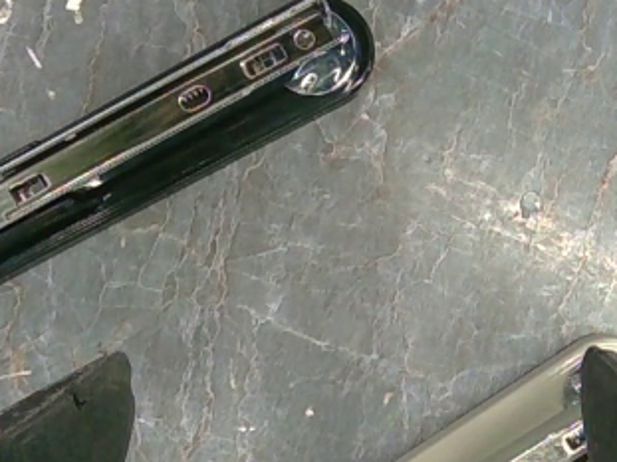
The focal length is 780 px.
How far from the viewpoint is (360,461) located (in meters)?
0.257

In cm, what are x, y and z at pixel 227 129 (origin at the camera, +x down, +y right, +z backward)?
(-3.2, -2.5, -24.9)

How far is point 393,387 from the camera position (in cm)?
25.8

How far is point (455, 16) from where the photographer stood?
266 millimetres

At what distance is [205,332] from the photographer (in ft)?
0.850

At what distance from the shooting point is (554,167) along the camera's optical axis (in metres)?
0.263

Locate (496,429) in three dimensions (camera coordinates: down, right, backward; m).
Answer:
(0.066, 0.062, -0.250)

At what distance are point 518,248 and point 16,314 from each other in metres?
0.168

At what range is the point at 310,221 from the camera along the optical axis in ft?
0.858

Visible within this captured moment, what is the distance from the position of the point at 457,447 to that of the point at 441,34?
13.9cm

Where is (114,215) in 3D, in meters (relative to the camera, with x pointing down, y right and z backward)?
(-0.005, -0.062, -0.256)

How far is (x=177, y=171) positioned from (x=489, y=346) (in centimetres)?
11.8

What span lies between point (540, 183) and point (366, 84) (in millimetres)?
68

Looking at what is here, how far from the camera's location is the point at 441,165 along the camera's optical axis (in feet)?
0.862

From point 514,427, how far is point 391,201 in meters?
0.085

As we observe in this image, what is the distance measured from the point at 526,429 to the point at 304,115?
126mm

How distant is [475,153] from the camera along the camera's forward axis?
0.263 meters

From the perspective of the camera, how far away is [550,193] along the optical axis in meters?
0.262
